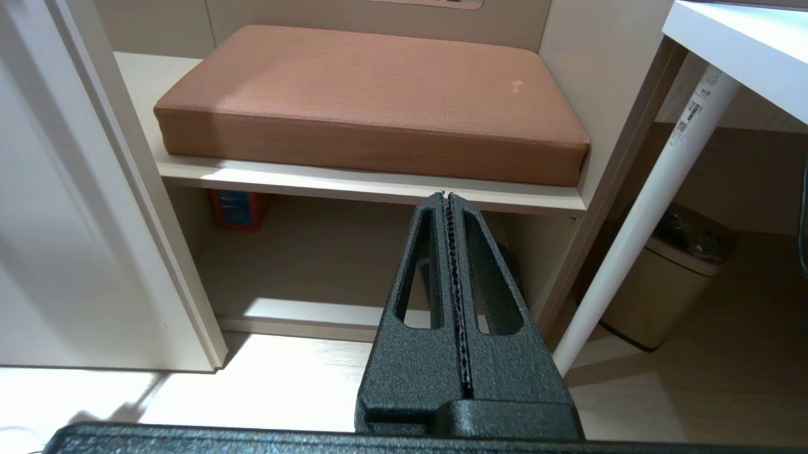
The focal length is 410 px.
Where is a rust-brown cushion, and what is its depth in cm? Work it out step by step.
Pixel: (373, 95)
Edge pixels: (173, 86), (576, 119)
Size in pixels = √((576 - 173)² + (119 - 86)²) = 404 px
Physical size ≈ 67.5 cm
Distance = focal length · physical size / size in pixels = 410 · 67.5 / 404 = 68.5 cm
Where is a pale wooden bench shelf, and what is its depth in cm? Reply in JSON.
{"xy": [353, 182], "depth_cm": 66.0}
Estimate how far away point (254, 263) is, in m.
0.99
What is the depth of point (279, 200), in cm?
115.6
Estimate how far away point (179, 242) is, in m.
0.65
